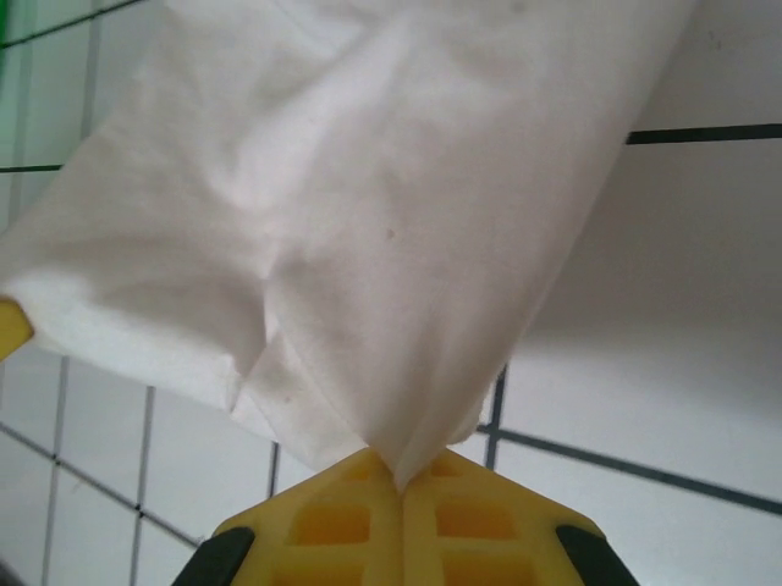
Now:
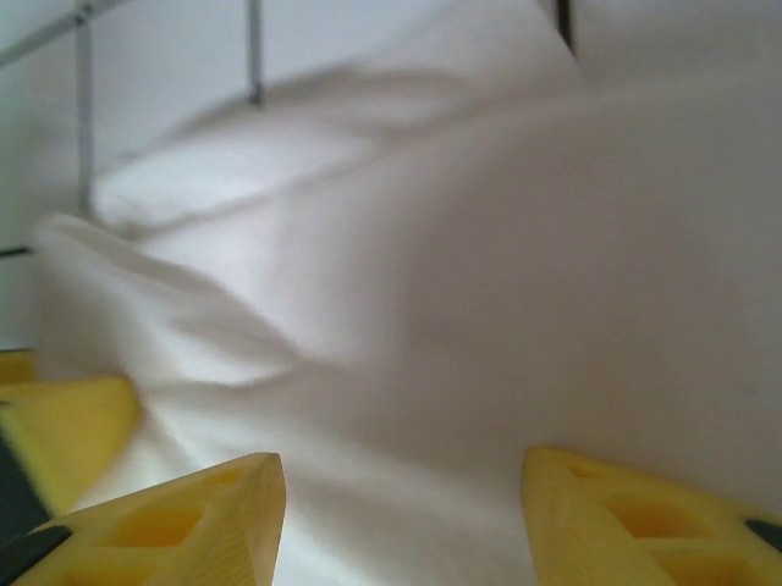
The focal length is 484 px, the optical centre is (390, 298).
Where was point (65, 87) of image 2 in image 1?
out of view
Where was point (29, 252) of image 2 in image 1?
out of view
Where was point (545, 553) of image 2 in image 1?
on the gripper
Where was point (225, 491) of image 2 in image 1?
on the gripper
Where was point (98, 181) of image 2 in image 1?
out of view
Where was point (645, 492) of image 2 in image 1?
on the gripper
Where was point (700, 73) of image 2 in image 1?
out of view
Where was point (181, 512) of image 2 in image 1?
on the gripper
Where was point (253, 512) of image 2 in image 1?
on the gripper
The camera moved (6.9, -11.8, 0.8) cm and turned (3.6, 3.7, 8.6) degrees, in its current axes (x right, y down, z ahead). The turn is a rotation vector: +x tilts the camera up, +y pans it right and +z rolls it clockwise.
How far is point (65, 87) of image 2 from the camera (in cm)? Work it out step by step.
Match in image 1: out of view, so can't triangulate
Depth by eye ≈ 21.9 cm
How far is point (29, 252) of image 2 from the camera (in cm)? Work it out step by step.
Match in image 1: out of view, so can't triangulate
Depth by eye ≈ 23.3 cm
